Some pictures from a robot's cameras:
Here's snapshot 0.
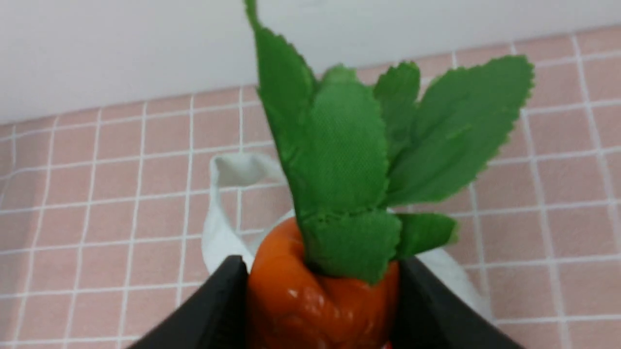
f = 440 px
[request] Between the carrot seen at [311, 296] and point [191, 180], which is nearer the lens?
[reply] the carrot seen at [311, 296]
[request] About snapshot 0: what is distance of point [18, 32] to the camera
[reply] 325mm
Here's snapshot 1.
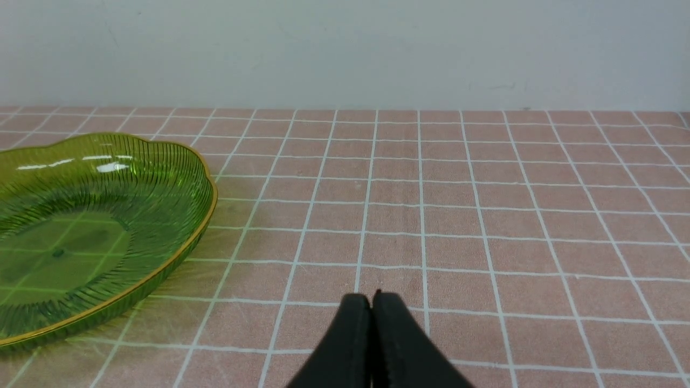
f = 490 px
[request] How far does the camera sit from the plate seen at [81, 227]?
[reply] 425mm
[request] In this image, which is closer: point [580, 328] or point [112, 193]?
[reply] point [580, 328]
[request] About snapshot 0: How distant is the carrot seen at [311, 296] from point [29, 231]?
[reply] 400mm
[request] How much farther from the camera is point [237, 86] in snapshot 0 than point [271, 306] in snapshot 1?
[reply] 59mm
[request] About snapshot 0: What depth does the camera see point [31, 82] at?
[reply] 383mm
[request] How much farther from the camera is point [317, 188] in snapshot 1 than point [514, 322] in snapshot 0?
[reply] 171mm
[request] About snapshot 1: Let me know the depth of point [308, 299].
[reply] 358mm
